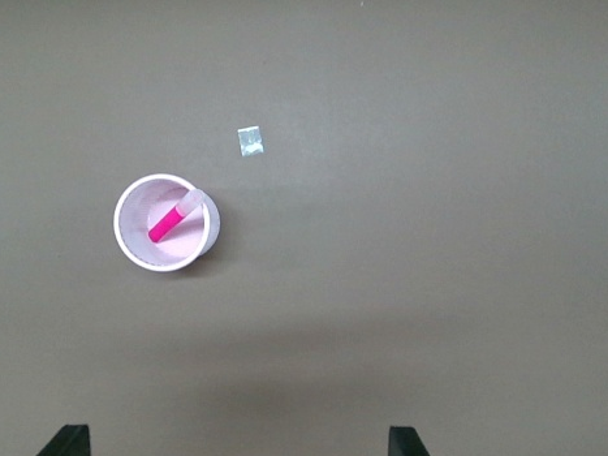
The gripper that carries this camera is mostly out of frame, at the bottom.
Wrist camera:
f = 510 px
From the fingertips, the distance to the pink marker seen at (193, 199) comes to 14.6 inches.
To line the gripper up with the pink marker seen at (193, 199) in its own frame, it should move 2.8 inches left and 3.0 inches up.
